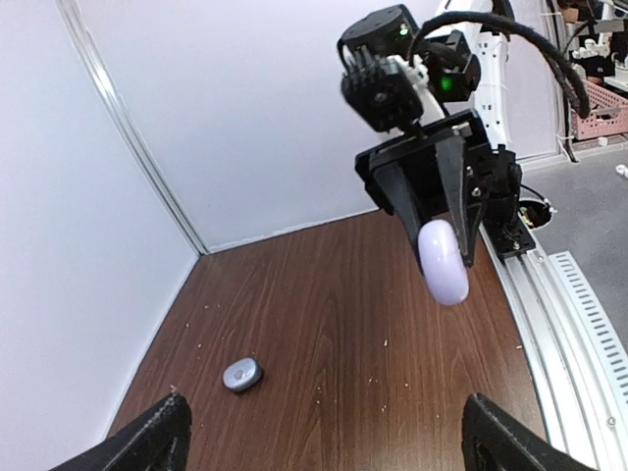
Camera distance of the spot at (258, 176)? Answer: 0.797 m from the camera.
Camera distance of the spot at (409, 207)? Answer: 0.206 m from the camera.
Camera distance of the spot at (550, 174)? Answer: 0.591 m from the camera.
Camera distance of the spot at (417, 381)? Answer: 0.382 m from the camera.
